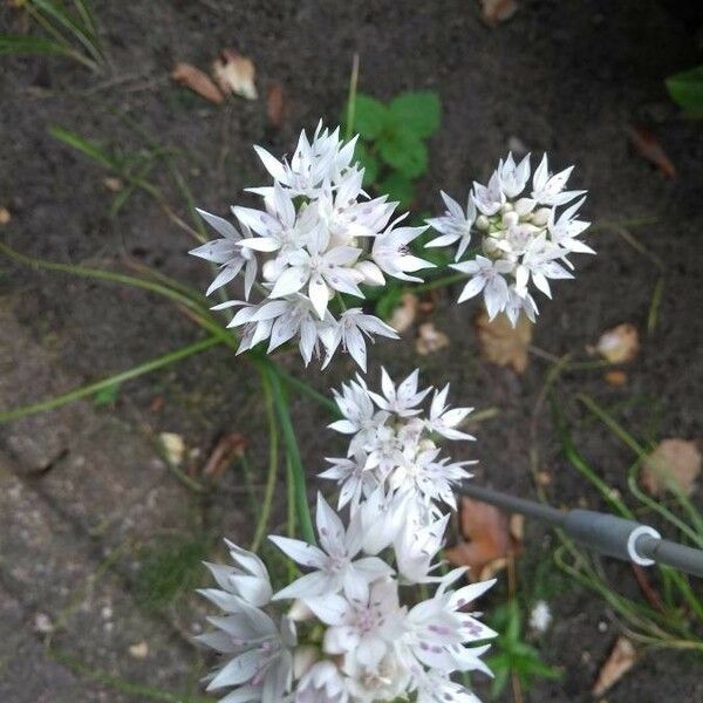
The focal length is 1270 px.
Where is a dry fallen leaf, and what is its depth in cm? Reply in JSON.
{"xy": [484, 539], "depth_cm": 41.3}
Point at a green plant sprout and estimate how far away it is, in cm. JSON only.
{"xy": [514, 652], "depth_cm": 40.2}
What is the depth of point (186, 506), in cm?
39.6
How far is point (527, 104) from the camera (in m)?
0.42
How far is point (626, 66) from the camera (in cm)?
43.0
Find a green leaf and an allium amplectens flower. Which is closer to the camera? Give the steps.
Green leaf: pixel (417, 113), depth: about 39.7 cm
Allium amplectens flower: pixel (311, 252), depth: about 28.4 cm
Compare the depths: 28.4 < 39.7
Closer to the camera: allium amplectens flower
